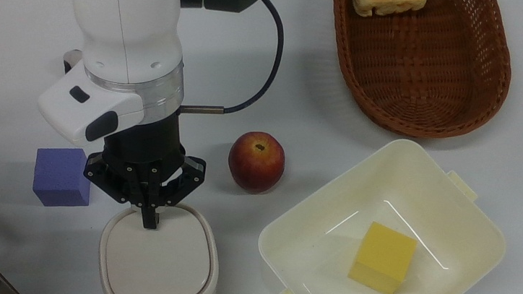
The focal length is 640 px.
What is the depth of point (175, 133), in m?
0.616
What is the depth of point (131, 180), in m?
0.659
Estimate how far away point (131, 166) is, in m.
0.646
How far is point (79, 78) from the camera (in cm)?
56.0
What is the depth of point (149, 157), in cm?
60.9
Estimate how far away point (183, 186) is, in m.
0.668
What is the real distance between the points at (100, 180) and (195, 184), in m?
0.100
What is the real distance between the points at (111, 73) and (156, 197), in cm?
18.8
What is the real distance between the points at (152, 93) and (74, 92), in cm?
6.7
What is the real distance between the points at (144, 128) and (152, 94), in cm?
4.8
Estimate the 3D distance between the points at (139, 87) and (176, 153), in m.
0.115
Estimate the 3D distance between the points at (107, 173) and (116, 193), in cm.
2.4
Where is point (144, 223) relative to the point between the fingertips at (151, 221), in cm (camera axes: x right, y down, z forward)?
-0.5, 0.1, -1.5
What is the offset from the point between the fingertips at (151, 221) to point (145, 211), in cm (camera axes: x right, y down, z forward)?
-0.2, -1.3, -3.0
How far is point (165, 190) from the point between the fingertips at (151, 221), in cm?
5.6
